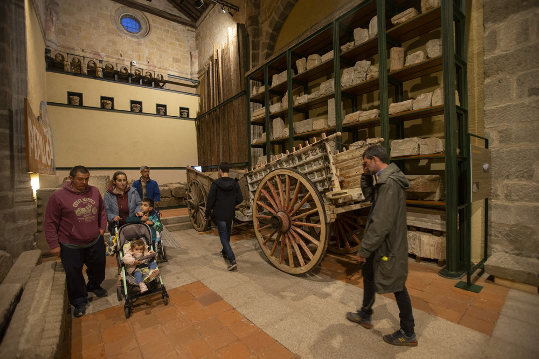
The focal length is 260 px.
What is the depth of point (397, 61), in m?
4.078
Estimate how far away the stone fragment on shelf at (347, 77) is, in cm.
470.3
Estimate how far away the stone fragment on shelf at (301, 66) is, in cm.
568.0
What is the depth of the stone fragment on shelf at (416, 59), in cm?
386.1
